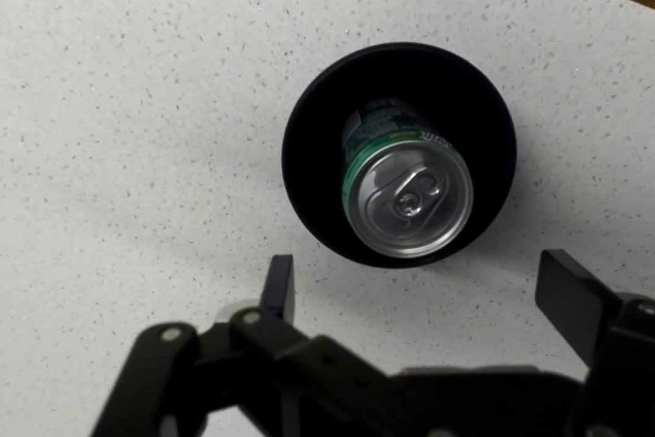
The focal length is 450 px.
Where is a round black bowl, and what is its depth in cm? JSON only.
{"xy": [413, 72], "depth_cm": 22.7}
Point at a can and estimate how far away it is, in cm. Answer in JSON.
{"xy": [408, 185], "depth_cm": 19.2}
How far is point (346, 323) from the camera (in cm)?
35.6
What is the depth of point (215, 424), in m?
0.414
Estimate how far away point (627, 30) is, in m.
0.257
